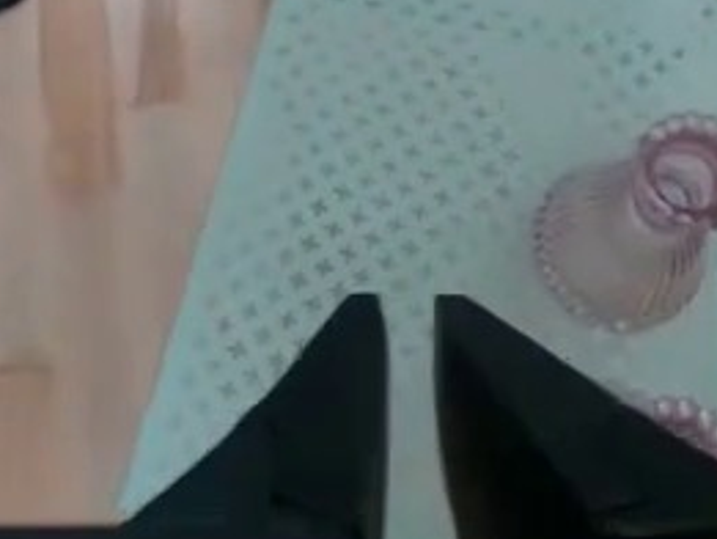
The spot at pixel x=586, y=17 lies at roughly 39 centimeters from the camera.
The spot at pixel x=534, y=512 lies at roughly 7 centimeters from the camera.
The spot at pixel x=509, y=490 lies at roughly 8 centimeters from the camera.
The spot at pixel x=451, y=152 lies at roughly 37 centimeters from the camera.
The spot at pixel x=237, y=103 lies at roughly 52 centimeters from the camera.
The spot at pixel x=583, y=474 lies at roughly 7 centimeters from the camera.
